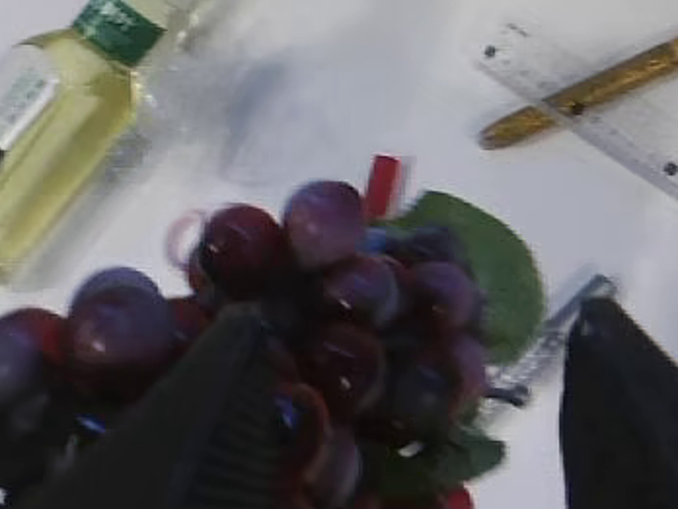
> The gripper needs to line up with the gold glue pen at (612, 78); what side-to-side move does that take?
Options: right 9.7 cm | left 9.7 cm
right 9.7 cm
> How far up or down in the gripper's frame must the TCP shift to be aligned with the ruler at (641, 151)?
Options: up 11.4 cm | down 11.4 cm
down 11.4 cm
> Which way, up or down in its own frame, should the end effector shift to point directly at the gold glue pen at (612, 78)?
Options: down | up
down
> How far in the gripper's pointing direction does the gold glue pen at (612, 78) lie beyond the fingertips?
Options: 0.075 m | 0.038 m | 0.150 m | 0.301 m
0.301 m
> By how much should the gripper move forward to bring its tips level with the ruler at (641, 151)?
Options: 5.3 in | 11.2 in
11.2 in
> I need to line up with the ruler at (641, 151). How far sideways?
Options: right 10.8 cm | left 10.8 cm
right 10.8 cm
